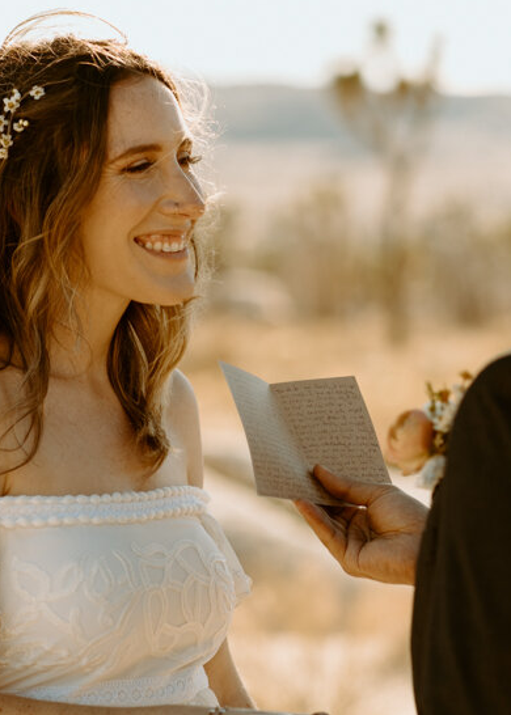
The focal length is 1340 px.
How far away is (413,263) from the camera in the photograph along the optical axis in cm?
3948

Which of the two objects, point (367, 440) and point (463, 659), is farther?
point (367, 440)

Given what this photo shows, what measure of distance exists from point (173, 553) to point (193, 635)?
166 mm

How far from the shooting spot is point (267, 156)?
76.8 meters

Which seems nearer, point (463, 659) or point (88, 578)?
point (463, 659)

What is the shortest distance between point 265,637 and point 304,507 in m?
5.95

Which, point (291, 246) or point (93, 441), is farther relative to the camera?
point (291, 246)

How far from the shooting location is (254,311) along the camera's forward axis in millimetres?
37231

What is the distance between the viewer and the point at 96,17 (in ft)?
9.82

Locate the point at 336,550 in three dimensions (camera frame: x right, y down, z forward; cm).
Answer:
(15, 37, 256)

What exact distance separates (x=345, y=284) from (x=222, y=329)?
9356mm

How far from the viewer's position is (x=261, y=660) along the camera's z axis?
23.4 feet

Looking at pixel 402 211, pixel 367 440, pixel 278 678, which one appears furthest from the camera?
pixel 402 211

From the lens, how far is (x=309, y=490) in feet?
8.00

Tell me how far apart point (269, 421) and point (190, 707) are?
503 millimetres

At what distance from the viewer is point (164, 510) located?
2.75 metres

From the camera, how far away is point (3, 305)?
9.19 ft

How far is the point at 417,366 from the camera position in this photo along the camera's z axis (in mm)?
26169

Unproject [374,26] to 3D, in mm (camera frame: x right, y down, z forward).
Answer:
(2873, -8027, 32144)

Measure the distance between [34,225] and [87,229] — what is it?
0.11m

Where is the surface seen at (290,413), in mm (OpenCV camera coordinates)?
(63, 101, 2444)

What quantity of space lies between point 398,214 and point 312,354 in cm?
617

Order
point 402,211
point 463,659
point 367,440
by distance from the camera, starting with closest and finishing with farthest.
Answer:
1. point 463,659
2. point 367,440
3. point 402,211
